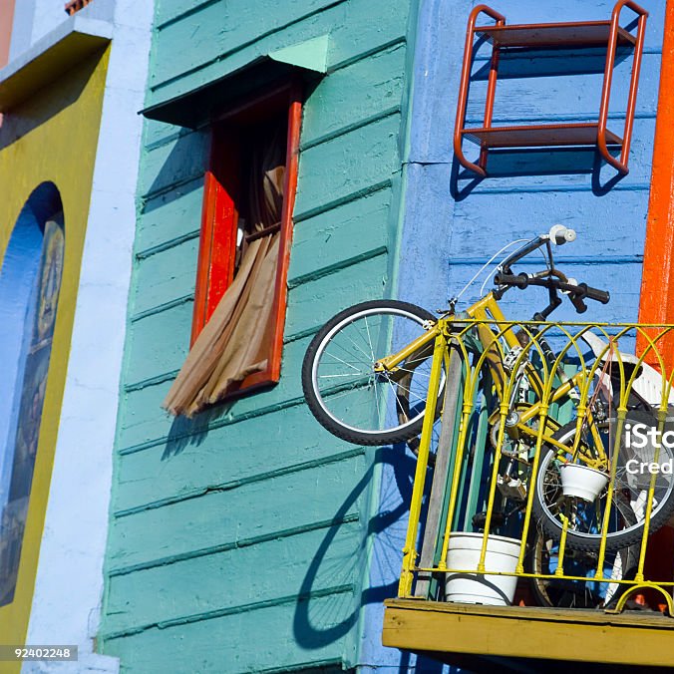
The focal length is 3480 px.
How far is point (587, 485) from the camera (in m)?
12.953
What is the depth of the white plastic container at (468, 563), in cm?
1291.4
